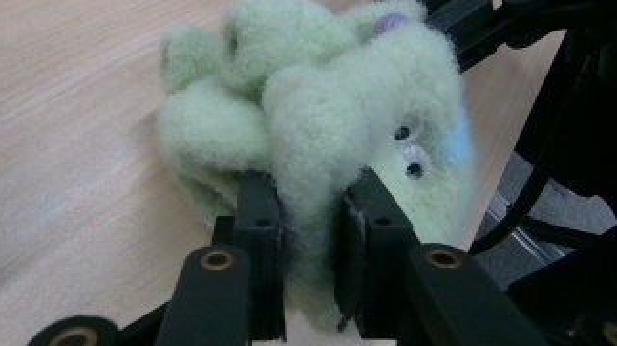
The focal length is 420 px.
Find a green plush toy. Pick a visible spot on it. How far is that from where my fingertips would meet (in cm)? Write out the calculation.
Where the fingertips would meet: at (306, 192), depth ≈ 11.4 cm
Green plush toy: at (314, 92), depth ≈ 8.3 cm
Ahead = object depth − fingertip depth = 8.3 − 11.4 = -3.1 cm
Right of the fingertips ≈ -0.1 cm
Down from the fingertips ≈ -2.2 cm
Distance = √(ahead² + right² + down²) = √((-3.1)² + (-0.1)² + (-2.2)²) = 3.8 cm
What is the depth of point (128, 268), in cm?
11.4
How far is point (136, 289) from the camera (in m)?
0.112
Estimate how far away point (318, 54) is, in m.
0.100
